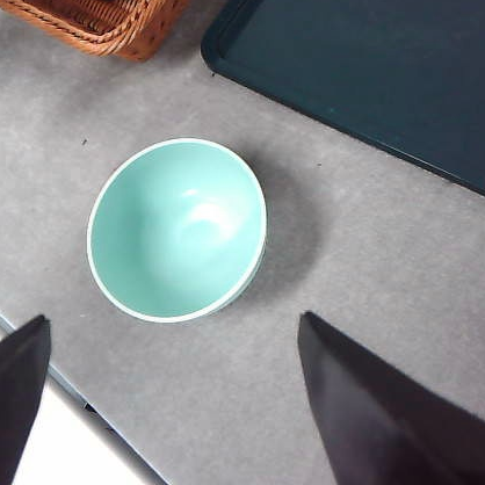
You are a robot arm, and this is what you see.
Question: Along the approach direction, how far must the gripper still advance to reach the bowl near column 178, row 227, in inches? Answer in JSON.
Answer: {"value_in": 9.6}

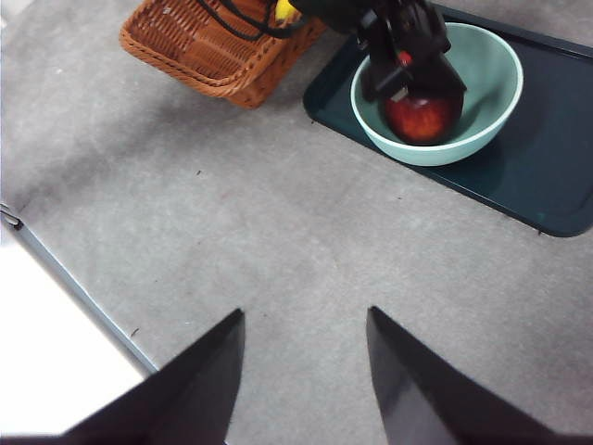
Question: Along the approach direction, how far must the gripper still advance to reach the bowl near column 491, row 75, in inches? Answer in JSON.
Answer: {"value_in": 9.4}

